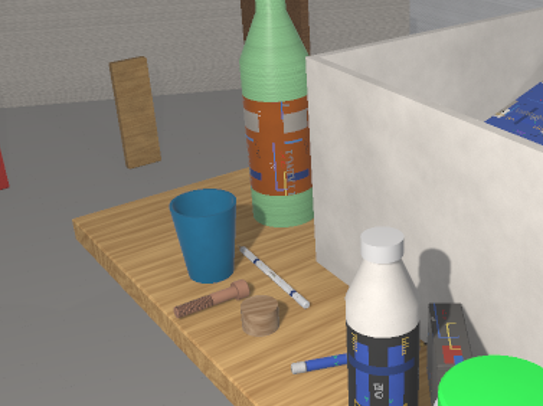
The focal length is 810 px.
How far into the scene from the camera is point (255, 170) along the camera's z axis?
3.005 feet

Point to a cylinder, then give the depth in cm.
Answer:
(259,316), 72.9 cm

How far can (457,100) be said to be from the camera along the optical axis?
86.3 centimetres

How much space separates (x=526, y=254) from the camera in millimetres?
562

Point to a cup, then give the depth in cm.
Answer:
(206, 232), 79.7 cm

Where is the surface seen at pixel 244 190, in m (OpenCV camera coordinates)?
(-0.034, -0.015, 1.030)

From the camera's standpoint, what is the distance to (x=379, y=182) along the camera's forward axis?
707mm

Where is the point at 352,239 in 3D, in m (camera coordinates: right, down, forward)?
(0.078, 0.035, 0.776)

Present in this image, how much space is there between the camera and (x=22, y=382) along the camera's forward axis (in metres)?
2.090

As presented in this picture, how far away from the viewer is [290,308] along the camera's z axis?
30.60 inches

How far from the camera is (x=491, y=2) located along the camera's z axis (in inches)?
75.55

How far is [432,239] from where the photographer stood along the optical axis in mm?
659

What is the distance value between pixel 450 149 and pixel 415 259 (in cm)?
12.2
